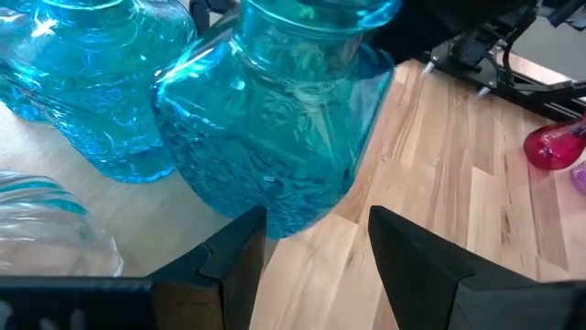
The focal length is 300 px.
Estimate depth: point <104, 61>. Roughly 10.9 centimeters
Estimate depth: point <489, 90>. Roughly 52.9 centimeters
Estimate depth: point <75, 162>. Roughly 16.1 centimeters
